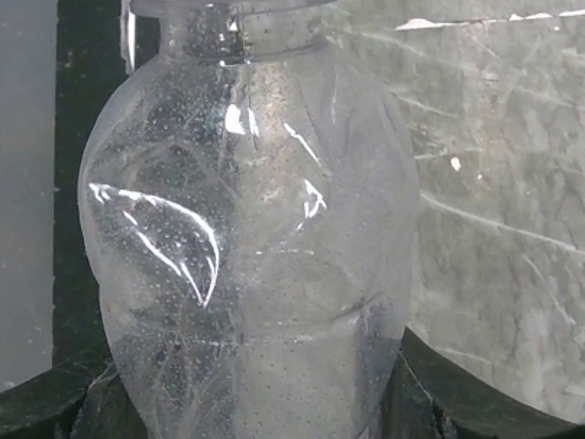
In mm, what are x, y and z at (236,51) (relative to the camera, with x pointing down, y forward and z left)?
(-22, 75, 7)

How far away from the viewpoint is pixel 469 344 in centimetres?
31.7

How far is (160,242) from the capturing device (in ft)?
0.249

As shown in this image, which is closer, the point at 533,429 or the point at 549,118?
the point at 533,429

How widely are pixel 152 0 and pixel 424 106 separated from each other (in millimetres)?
281

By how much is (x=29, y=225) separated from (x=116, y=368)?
30.9 cm

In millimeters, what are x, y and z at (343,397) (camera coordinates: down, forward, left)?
(26, 83, -8)

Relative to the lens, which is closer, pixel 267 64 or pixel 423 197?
pixel 267 64

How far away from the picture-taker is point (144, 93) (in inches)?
3.18

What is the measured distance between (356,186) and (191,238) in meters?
0.023

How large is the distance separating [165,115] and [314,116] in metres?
0.020

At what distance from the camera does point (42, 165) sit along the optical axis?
372 mm

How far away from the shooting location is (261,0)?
0.074 metres

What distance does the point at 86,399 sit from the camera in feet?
0.269

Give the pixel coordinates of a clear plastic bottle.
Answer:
(254, 315)

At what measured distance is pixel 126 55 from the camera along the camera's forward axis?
0.369 m

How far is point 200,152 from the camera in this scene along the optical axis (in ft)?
0.249

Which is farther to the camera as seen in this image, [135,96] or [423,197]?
[423,197]
